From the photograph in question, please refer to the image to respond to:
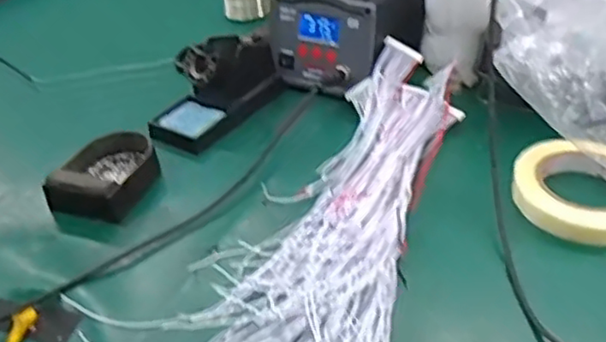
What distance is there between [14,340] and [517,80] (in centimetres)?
45.1

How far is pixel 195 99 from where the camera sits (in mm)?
691

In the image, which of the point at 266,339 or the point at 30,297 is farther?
the point at 30,297

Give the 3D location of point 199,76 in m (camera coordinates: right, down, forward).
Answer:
(-0.106, -0.096, 0.657)

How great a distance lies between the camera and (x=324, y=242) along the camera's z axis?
0.50 metres

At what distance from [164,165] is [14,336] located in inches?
8.61

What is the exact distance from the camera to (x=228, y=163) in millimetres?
621

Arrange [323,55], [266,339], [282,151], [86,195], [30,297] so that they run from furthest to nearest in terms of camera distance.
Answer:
[323,55], [282,151], [86,195], [30,297], [266,339]

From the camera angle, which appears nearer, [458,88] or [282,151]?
[282,151]

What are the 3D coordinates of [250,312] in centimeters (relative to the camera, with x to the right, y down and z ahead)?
(-3.7, 9.9, 45.3)

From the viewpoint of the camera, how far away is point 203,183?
602 millimetres

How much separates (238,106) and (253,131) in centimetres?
4.2

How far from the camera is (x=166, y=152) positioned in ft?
2.11

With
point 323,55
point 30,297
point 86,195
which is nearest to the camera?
point 30,297

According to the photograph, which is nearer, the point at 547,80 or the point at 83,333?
the point at 83,333

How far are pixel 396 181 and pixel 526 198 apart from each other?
0.355 feet

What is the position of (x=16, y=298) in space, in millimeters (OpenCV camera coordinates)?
(-224, 100, 502)

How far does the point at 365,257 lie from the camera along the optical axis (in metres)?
0.49

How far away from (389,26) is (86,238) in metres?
0.36

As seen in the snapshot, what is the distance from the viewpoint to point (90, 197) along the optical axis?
55.8cm

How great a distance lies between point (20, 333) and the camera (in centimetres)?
46.9

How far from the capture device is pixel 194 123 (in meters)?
0.66

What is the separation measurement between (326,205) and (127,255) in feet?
0.56
